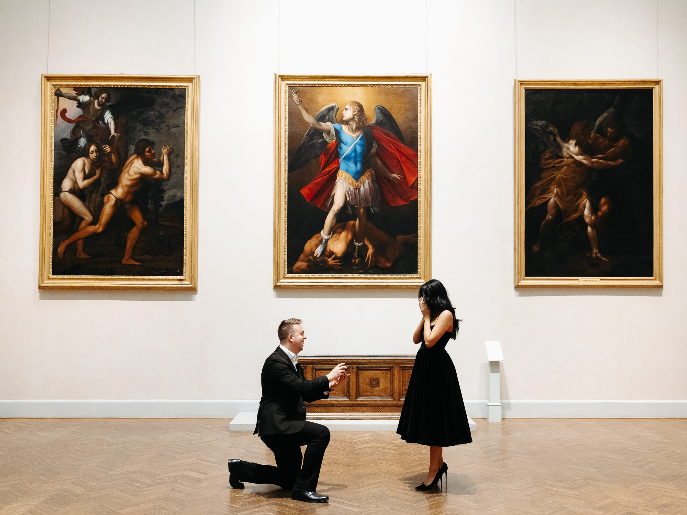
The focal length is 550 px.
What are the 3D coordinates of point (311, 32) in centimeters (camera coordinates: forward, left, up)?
(901, 53, 371)

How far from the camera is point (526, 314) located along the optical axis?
29.2 ft

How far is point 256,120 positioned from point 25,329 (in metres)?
5.02

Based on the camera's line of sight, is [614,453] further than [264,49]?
No

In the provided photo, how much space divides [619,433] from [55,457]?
7.42m

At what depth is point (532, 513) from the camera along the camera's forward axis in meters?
4.79

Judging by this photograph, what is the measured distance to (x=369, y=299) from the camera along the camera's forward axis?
29.1ft

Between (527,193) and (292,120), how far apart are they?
3989 mm

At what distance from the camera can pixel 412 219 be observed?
890 centimetres

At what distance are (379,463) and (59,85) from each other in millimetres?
7677

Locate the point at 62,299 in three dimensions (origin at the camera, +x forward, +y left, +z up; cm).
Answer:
(883, 454, -67)

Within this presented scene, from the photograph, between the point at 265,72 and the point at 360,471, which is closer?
the point at 360,471

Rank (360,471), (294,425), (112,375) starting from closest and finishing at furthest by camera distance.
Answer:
(294,425)
(360,471)
(112,375)

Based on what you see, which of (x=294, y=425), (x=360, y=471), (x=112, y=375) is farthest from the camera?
(x=112, y=375)

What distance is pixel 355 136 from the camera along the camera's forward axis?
8938 millimetres

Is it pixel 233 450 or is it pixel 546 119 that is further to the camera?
pixel 546 119

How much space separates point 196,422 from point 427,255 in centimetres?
444

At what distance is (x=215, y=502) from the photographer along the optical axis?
500cm

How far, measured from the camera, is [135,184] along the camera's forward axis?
29.1 ft

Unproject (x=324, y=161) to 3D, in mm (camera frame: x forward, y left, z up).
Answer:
(8898, 306, 1554)

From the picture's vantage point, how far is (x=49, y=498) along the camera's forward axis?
5.11 meters

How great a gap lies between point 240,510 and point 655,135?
838cm

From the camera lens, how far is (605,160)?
8.93 meters
